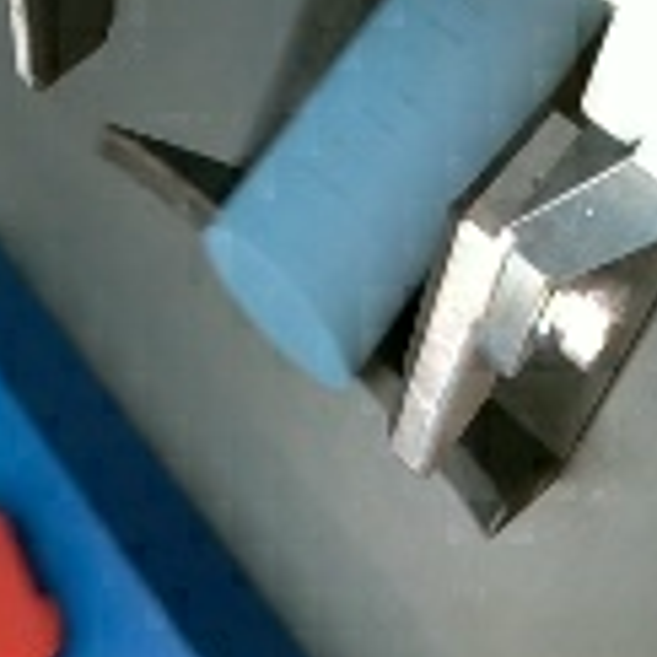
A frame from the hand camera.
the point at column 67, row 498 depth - 24.9 cm
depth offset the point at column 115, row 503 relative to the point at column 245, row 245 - 7.3 cm
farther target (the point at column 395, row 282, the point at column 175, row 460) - the point at column 175, row 460
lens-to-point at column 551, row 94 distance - 21.7 cm
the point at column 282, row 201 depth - 18.5 cm
